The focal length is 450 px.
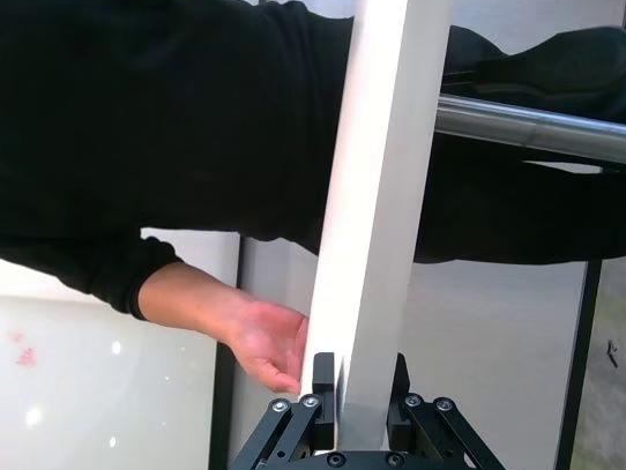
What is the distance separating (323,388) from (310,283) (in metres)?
1.056

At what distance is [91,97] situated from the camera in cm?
50.8

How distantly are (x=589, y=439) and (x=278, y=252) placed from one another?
100.8 centimetres

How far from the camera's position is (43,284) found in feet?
3.959

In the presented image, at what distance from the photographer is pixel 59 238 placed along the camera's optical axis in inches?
23.78

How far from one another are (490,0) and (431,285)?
0.777 m

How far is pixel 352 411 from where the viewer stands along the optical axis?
0.158 meters

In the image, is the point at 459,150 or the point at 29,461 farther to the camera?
the point at 29,461

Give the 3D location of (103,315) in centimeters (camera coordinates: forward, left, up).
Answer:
(121.7, 56.0, -21.7)

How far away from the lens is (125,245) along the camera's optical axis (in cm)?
63.4

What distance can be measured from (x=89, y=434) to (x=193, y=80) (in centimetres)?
112.4

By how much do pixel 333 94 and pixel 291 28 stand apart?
0.098 m

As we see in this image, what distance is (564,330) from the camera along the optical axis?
1.271 metres

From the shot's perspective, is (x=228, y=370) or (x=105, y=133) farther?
(x=228, y=370)

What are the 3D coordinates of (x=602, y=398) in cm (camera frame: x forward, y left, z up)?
(117.8, -78.5, -44.5)

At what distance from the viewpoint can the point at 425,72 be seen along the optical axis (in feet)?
0.514

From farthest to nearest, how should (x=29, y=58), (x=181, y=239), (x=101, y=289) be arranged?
(x=181, y=239)
(x=101, y=289)
(x=29, y=58)

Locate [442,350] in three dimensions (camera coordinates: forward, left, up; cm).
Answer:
(125.9, -36.8, -32.7)

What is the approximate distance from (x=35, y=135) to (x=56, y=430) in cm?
106.3

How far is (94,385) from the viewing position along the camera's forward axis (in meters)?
1.233

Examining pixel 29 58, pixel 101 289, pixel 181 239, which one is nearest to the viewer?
pixel 29 58

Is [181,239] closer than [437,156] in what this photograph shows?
No

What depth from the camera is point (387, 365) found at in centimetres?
15.7
